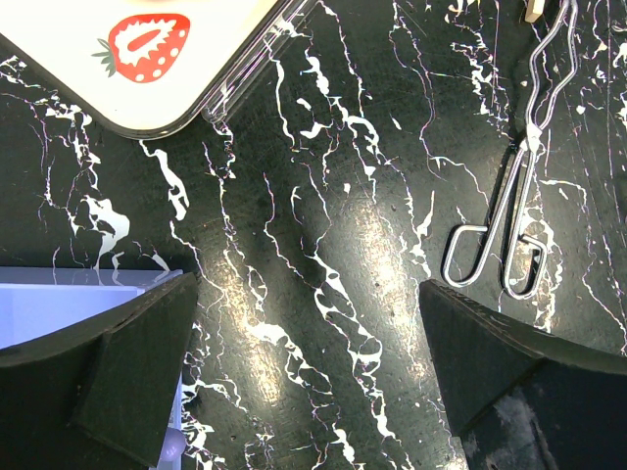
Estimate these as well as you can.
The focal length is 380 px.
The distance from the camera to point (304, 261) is twenty-eight centimetres.
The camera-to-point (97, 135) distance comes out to twenty-seven centimetres.
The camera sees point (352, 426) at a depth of twenty-nine centimetres.
